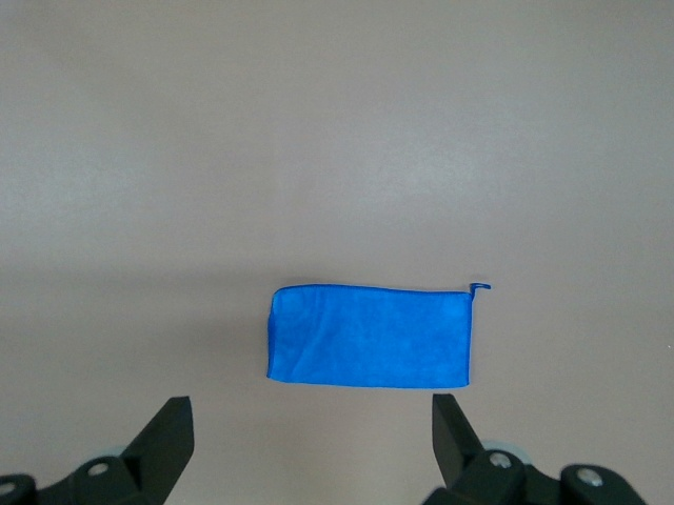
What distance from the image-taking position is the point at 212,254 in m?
0.601

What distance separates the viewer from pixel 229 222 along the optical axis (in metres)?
0.594

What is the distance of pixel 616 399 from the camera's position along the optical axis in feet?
1.960

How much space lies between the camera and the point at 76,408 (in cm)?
64.1

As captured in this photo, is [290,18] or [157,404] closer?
[290,18]

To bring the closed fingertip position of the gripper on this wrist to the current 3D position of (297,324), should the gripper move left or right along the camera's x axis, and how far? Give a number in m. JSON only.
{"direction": "left", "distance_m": 0.052}

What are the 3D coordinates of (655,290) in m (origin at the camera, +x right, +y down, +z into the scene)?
(0.451, 0.053, 0.576)

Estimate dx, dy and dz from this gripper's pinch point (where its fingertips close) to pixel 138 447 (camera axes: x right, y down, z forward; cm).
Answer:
(-4.7, -0.4, -4.8)

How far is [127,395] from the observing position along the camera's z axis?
63.4 centimetres

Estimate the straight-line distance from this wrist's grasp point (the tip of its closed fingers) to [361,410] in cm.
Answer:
49.1

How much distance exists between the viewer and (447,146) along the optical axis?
0.566 metres

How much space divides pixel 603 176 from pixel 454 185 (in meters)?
0.206

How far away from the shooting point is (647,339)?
0.585m

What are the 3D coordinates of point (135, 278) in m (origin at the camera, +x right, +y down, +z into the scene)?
(-0.308, 0.036, 0.611)

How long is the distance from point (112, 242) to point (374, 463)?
52.3 centimetres

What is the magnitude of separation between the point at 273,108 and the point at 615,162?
48.1 cm

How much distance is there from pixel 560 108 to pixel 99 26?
2.143 feet

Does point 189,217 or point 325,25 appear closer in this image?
point 325,25

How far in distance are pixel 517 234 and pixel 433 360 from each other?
220mm

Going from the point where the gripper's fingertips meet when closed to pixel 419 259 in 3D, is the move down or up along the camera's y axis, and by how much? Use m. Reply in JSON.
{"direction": "up", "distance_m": 0.052}

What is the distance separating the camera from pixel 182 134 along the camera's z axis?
0.582 metres

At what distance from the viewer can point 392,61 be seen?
0.556 m

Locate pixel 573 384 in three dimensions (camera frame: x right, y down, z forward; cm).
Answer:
(34.6, 19.3, 59.8)

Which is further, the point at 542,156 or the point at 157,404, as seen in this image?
the point at 157,404

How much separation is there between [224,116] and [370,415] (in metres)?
0.490
